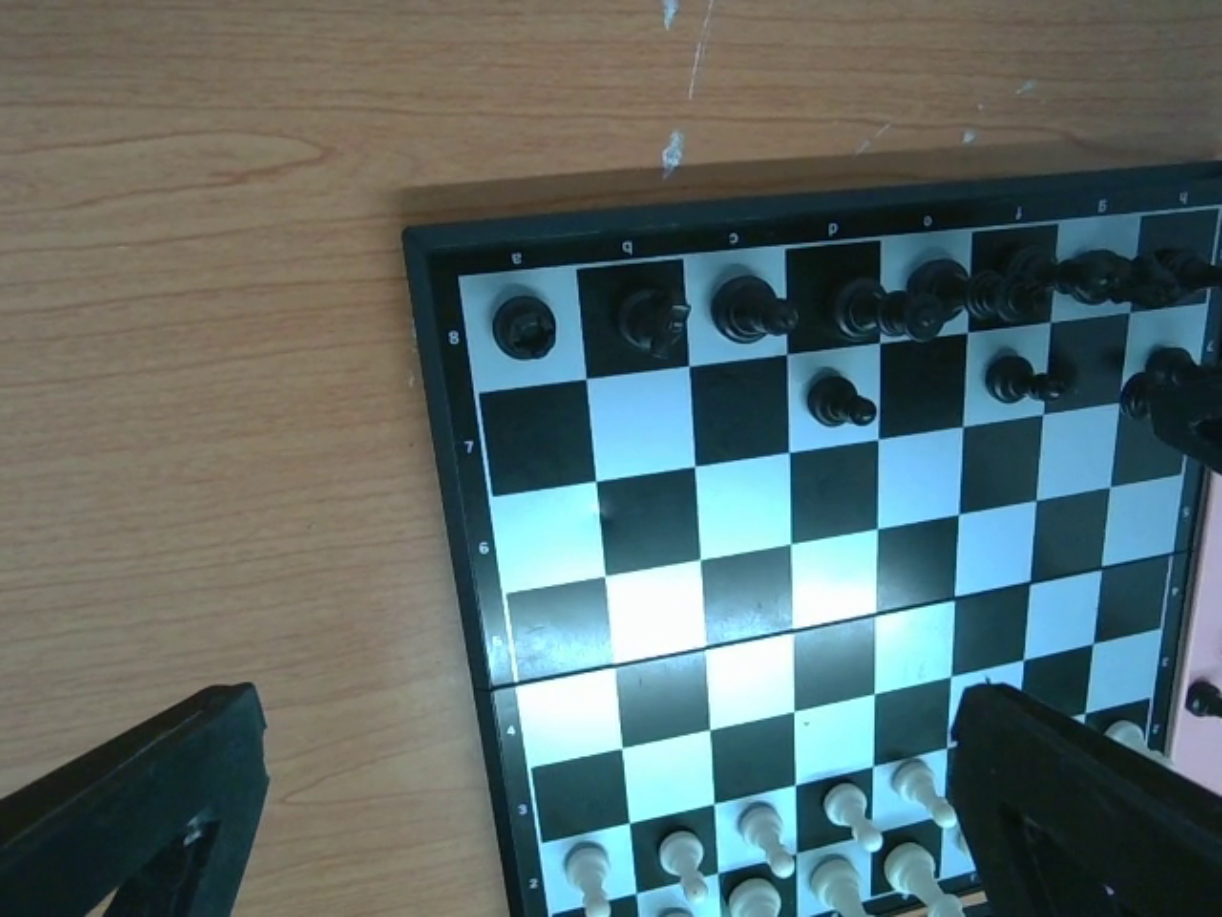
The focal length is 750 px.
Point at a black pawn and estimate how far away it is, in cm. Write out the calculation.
Location: (833, 400)
Edges: (842, 377), (842, 425)
Size in the image = 425 - 377 = 48 px
Physical size ~ 1.5 cm
Depth = focal length * physical size / size in the image = 750 * 1.5 / 48 = 23.4 cm
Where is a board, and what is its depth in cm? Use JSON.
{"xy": [732, 602], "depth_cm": 24.9}
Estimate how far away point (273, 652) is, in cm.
23.8
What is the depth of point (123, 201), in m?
0.197
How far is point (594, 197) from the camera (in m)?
0.222
